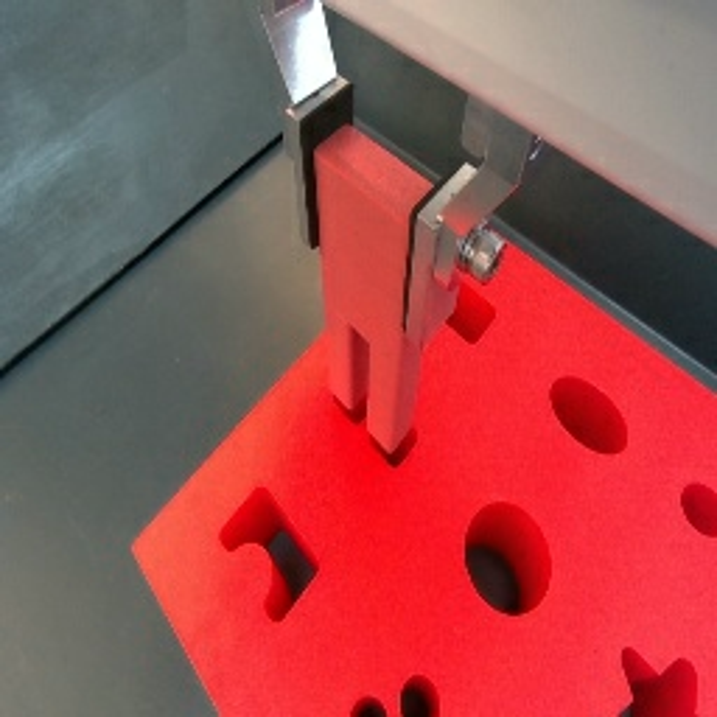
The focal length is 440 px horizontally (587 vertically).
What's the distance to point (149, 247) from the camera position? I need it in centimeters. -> The camera is 34.2 centimeters from point (149, 247).
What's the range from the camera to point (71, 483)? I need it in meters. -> Point (71, 483) sits about 0.260 meters away.
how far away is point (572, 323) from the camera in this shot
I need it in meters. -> I'd estimate 0.229 meters.
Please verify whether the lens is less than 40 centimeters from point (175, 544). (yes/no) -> Yes
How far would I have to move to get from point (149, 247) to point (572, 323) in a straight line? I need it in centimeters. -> They're about 30.1 centimeters apart.
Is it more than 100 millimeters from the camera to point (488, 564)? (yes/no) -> Yes
